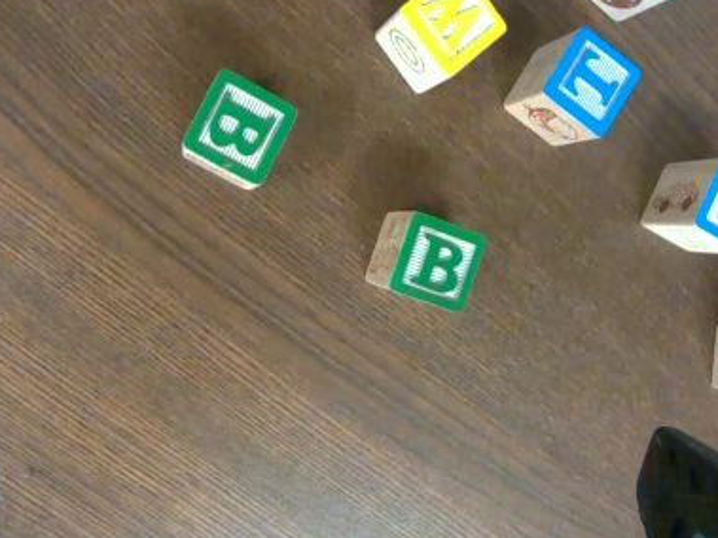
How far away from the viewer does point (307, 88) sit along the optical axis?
23.8 cm

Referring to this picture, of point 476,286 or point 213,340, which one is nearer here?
point 213,340

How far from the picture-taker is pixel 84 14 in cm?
21.4

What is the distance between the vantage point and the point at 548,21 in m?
0.263

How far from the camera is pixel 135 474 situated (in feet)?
0.759

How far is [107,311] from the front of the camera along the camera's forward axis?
224 mm

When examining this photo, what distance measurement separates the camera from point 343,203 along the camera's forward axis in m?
0.245

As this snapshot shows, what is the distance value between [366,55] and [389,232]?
71 millimetres

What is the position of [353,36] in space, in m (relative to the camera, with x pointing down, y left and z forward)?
(-0.091, 0.003, 0.242)

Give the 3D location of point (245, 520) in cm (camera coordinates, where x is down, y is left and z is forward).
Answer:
(10.1, 4.6, 24.4)

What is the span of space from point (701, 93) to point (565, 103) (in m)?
0.092

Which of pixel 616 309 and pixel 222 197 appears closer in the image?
pixel 222 197

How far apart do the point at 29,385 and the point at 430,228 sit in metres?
0.159

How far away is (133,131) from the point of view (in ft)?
0.729

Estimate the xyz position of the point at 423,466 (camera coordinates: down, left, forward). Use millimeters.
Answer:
(83, -26, 263)

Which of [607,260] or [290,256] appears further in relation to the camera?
[607,260]

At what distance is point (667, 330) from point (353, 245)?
150 millimetres

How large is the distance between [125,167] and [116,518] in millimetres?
135

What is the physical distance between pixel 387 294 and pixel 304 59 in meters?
0.099

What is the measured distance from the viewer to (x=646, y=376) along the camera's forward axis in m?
0.288

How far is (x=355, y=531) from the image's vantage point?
0.257 meters
